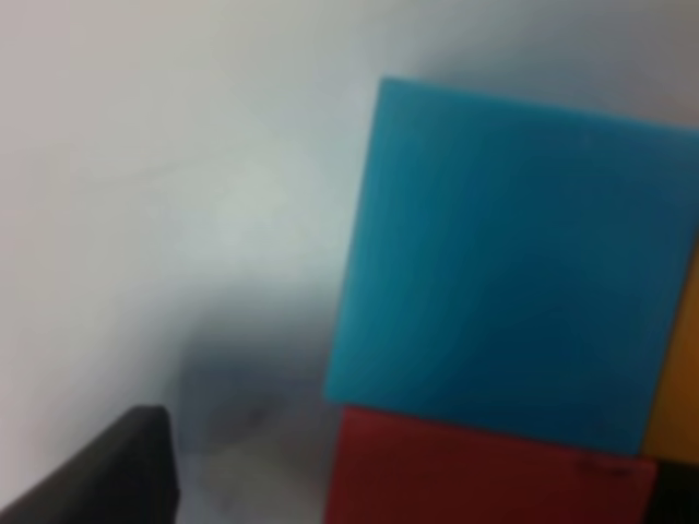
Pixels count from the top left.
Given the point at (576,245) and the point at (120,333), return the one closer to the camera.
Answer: The point at (576,245), by the look of it.
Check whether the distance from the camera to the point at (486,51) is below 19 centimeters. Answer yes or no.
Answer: yes
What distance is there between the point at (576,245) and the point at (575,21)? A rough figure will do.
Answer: Roughly 5 centimeters in a straight line.
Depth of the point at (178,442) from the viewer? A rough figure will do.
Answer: Somewhere near 13 centimeters.
